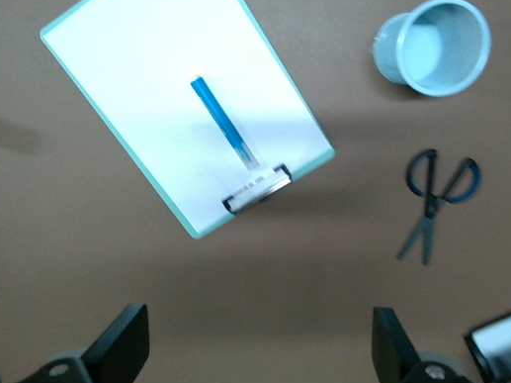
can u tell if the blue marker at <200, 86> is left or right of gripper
Left.
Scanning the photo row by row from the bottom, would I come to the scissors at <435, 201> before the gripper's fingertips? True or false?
False.
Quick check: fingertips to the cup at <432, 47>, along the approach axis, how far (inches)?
12.0in.
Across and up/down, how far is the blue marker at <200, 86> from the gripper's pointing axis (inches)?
3.6in left, 5.2in up.
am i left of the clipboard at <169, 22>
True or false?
False.
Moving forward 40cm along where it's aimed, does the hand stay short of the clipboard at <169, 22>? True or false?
False.
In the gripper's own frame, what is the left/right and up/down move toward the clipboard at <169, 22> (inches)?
4.9in left, 8.1in up.
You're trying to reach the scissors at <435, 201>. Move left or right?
Right.
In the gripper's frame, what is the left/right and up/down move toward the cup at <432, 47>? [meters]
0.183m right, 0.178m up.
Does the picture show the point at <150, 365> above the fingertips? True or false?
False.
